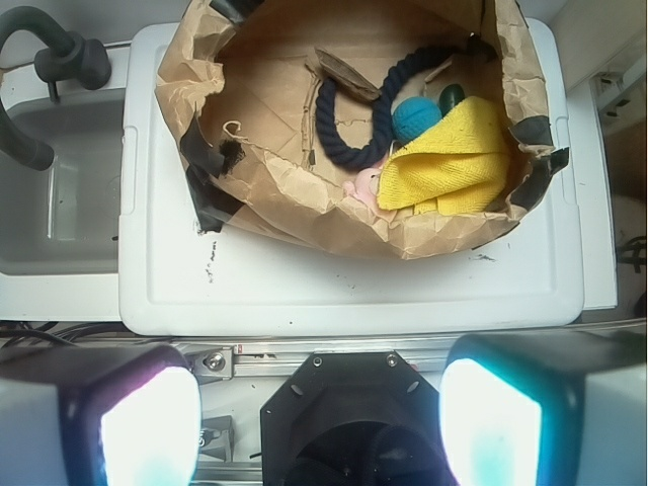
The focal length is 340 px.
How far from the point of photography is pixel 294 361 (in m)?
0.30

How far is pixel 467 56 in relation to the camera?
30.3 cm

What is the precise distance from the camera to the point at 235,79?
11.96 inches

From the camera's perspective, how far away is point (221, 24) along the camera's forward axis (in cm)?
20.9

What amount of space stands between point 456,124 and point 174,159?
0.25 metres

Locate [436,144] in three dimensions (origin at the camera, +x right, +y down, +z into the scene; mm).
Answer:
(101, -81, 259)

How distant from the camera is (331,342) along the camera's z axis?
29.5cm

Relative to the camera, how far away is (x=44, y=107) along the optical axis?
326 millimetres

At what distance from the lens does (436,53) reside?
1.003ft

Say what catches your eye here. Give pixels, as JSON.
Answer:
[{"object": "wood chip", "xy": [347, 72]}, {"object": "rope", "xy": [383, 124]}, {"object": "white lid", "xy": [345, 290]}]

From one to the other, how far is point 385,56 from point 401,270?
0.663 feet

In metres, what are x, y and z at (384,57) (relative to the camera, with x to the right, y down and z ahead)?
(0.072, -0.180, 0.308)

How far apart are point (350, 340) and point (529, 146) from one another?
201 millimetres

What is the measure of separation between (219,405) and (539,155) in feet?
1.03

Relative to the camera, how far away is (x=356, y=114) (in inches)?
11.92
